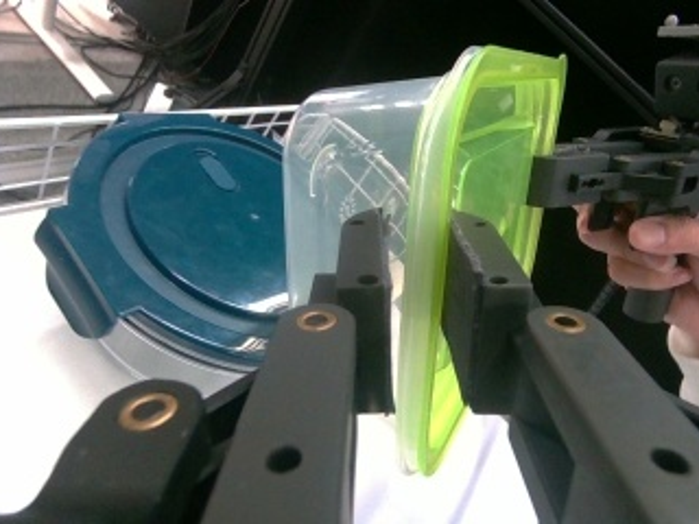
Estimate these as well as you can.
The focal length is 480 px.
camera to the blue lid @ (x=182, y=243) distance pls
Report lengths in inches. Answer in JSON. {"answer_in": 7.8}
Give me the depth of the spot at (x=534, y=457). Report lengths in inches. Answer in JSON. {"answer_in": 2.9}
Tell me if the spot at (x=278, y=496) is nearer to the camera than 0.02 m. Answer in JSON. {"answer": false}
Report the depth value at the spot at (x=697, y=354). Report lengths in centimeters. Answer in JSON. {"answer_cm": 28.6}
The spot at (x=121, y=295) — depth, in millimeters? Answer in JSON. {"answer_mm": 171}
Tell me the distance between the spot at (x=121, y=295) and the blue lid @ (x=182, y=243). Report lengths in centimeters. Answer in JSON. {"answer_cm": 3.5}
